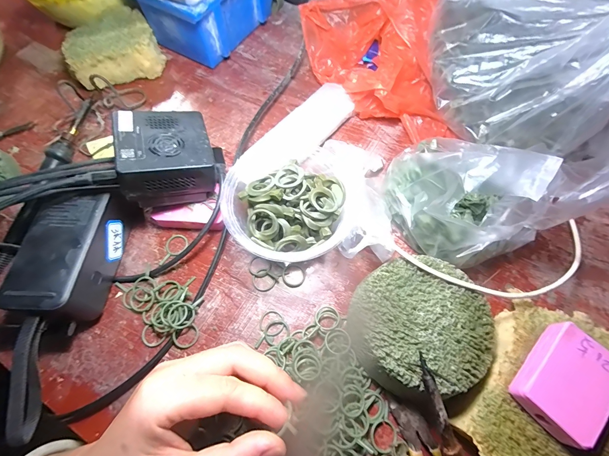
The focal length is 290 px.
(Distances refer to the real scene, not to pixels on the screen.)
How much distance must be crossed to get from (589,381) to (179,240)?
0.34 meters

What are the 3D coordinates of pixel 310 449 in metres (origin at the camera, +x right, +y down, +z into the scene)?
(0.005, 0.168, 0.217)

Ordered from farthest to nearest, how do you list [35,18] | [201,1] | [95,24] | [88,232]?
[35,18] > [95,24] > [201,1] > [88,232]

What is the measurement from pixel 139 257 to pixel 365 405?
24.6 cm

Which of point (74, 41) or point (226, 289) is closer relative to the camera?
point (226, 289)

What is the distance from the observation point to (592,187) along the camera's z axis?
0.20 meters

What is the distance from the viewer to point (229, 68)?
39.8cm

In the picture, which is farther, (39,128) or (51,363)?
(39,128)

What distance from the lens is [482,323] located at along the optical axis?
0.725 ft

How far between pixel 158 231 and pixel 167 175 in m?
0.08

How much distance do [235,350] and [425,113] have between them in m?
0.33

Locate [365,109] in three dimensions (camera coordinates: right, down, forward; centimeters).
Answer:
(7.4, -14.3, 34.8)

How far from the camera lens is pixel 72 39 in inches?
13.89

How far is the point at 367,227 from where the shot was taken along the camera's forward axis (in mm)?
249

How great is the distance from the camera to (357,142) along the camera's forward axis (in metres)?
0.35

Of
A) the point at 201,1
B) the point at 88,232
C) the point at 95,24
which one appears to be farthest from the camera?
the point at 95,24

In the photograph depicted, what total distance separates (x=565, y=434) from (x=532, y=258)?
0.16 m

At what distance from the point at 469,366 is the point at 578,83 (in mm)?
252

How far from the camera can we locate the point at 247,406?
17.0cm

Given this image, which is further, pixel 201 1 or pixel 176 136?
pixel 201 1

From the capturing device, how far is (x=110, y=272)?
0.871 ft

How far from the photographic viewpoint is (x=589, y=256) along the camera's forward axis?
0.29 metres

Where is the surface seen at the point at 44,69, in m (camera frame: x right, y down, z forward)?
(-0.358, -0.218, 0.396)
